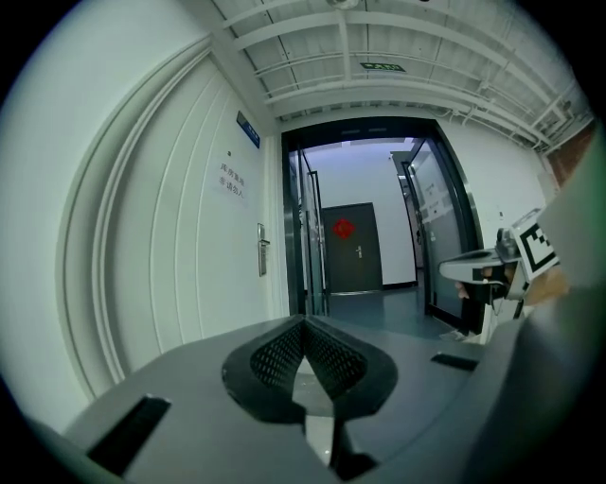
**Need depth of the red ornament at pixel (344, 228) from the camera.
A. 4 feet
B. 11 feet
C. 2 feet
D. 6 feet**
B

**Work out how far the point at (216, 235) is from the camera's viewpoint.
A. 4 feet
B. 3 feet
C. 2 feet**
C

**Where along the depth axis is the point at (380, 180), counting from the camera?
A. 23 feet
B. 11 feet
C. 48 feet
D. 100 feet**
B

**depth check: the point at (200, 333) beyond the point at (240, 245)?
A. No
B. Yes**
A

